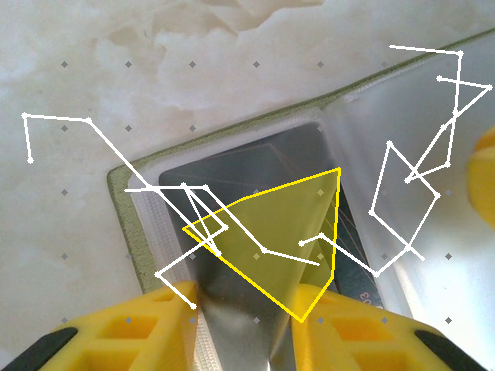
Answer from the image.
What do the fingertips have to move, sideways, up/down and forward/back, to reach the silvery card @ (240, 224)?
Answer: That's 0.1 in left, 0.6 in up and 0.7 in forward.
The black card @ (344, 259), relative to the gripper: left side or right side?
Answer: I'm going with right.
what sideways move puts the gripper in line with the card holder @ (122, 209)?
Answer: I'd say 1.7 in left.
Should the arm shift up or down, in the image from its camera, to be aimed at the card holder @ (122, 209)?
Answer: Move the hand up.
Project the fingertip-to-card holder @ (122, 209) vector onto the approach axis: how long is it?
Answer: 0.9 in or so.
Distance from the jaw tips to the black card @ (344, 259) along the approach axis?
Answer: It's 0.5 in.
